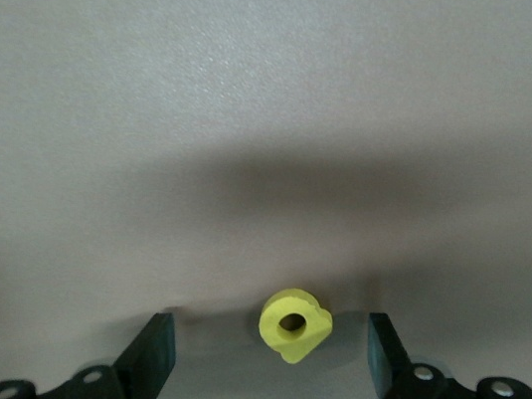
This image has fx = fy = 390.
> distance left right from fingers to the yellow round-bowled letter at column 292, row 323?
Right 0.4in.
